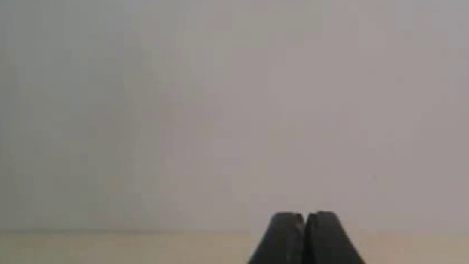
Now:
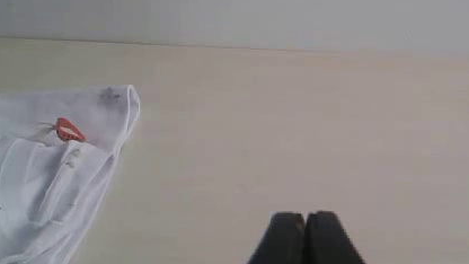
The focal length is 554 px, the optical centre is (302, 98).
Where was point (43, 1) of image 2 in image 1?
[49, 197]
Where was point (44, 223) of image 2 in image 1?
out of view
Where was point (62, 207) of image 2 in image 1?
out of view
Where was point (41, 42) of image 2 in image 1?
[43, 236]
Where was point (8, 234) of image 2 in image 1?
out of view
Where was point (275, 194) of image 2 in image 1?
out of view
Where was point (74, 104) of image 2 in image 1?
out of view
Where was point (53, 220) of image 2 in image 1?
out of view
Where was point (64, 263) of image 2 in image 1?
out of view
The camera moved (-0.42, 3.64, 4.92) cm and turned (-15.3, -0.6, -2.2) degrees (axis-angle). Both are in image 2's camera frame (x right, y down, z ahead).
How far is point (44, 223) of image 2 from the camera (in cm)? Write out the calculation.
Match in image 1: out of view, so can't triangulate
Estimated depth ≈ 38.5 cm
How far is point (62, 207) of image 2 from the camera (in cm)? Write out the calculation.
Match in image 1: out of view, so can't triangulate
Estimated depth ≈ 40.0 cm
